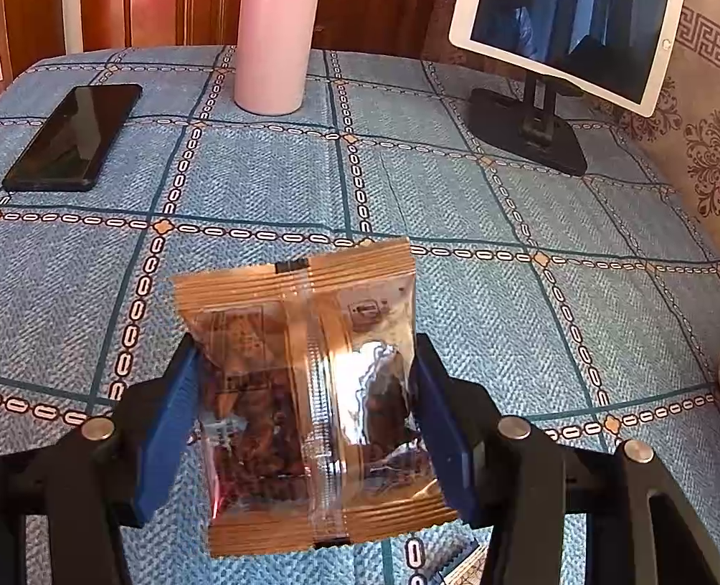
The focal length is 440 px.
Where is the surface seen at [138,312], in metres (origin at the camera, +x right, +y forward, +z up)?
(-0.110, 0.202, -0.013)

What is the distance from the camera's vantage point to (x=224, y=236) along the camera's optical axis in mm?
250

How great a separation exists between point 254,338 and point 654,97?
46.7cm

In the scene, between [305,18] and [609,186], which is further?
[609,186]

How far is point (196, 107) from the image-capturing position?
345mm

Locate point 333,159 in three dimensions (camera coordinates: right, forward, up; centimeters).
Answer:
(-2.0, 32.6, 10.1)

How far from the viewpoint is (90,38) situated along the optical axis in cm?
76.8

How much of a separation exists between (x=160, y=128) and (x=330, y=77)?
0.212 metres

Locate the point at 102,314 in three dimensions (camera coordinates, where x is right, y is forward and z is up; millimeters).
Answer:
(-128, 195, -14)

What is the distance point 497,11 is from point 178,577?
455 mm

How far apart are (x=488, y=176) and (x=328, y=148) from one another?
0.453 feet

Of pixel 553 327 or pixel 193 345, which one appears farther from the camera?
pixel 553 327

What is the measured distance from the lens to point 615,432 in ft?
0.690

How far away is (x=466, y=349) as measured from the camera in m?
0.231

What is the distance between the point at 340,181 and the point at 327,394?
22.9cm

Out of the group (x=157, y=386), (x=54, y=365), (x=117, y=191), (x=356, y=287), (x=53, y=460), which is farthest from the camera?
(x=117, y=191)

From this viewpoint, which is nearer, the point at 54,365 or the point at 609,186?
the point at 54,365

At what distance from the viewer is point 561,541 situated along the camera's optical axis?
0.055 meters

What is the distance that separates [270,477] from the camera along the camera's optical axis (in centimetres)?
10.1

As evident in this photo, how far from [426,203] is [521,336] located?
122mm

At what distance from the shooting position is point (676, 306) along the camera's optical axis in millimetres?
295

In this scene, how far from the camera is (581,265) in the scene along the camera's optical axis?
0.300m

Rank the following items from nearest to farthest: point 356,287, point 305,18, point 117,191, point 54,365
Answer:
point 356,287, point 54,365, point 117,191, point 305,18
